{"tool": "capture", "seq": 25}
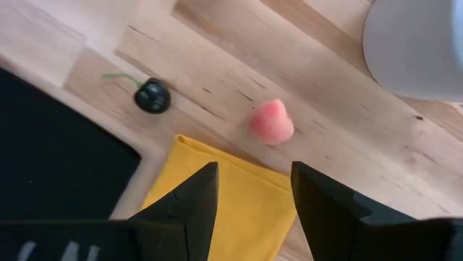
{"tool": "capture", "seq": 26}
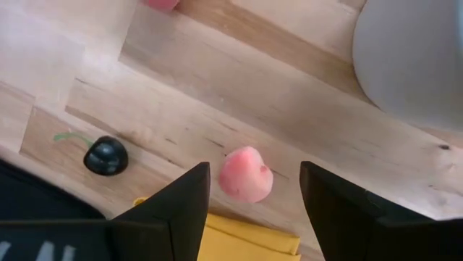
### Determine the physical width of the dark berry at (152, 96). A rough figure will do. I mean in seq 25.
1 in

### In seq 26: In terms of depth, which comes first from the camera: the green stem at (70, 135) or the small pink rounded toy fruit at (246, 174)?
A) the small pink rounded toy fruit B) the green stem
A)

